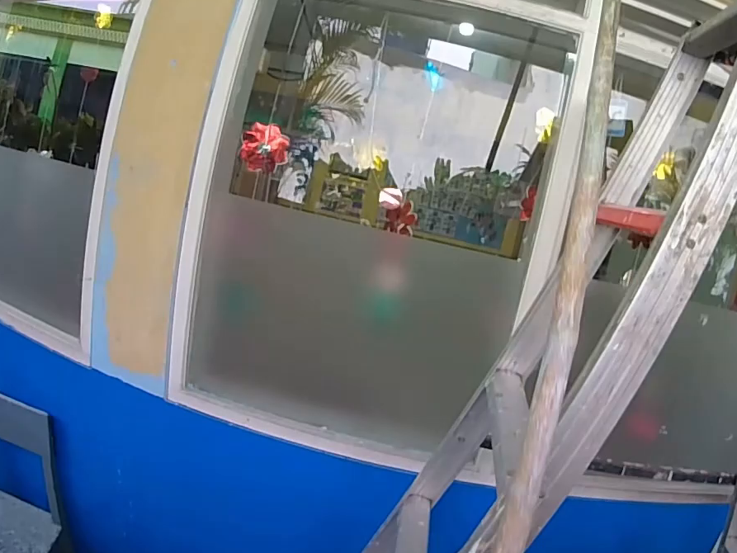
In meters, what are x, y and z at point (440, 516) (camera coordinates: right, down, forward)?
(0.112, 0.423, 0.817)

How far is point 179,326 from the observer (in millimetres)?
1186

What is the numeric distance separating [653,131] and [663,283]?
0.365m

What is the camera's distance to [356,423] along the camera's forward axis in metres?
1.235

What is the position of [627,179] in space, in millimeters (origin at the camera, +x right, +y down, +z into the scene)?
(375, -140, 662)

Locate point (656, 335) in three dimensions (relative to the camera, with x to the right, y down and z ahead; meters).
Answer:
(0.254, 0.057, 0.399)

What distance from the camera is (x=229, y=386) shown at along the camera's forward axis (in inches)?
48.75

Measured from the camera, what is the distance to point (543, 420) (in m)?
0.332

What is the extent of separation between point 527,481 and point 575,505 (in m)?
1.047

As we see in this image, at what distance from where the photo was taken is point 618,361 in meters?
0.406

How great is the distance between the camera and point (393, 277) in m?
1.282

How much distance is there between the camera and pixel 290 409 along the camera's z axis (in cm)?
123.0

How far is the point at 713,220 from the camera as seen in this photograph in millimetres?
377

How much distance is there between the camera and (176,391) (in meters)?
1.228
